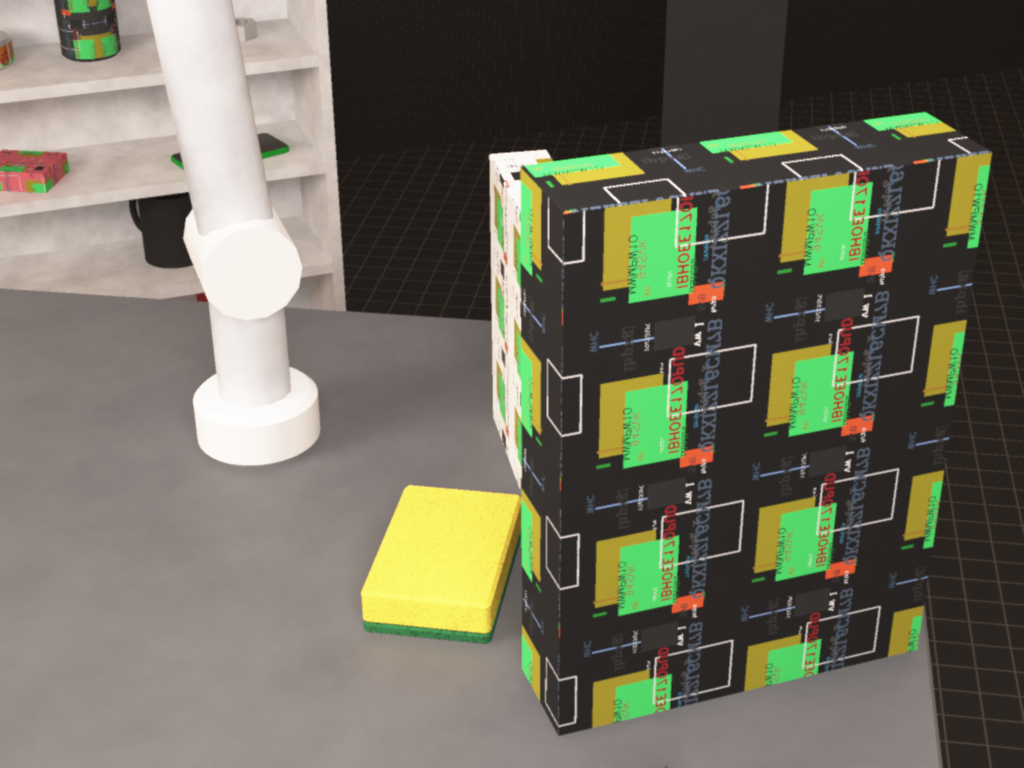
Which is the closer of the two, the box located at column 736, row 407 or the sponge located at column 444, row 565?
The box.
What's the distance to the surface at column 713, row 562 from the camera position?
73.8 centimeters.
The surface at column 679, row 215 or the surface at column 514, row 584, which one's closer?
The surface at column 679, row 215.
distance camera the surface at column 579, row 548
70.7 centimeters.
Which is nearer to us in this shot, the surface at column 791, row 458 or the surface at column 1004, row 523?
The surface at column 791, row 458.
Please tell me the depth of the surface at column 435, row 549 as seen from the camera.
84.8 centimeters.
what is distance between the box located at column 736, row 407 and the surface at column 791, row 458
4.4 centimeters.
